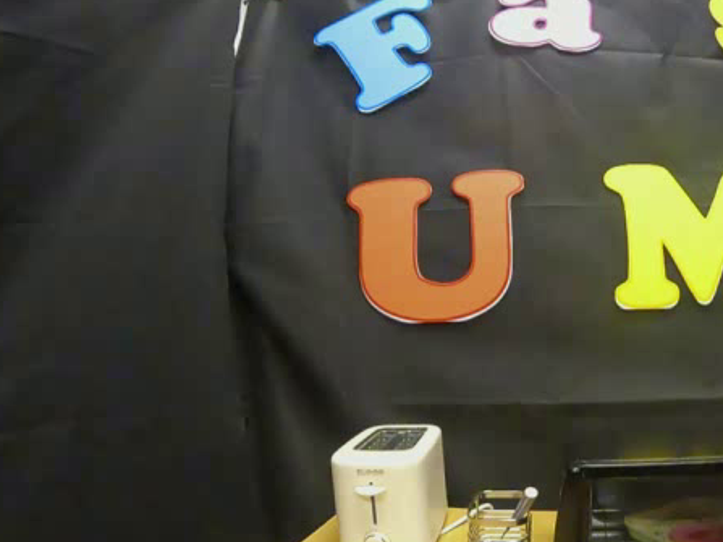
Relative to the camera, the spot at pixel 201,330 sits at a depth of 887 millimeters.
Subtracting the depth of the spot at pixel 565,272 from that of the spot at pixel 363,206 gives 129 millimeters.
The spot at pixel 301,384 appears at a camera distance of 942 millimeters.
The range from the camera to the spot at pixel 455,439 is 809 millimeters.
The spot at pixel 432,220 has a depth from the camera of 911 millimeters.
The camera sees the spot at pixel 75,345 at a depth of 709 millimeters.
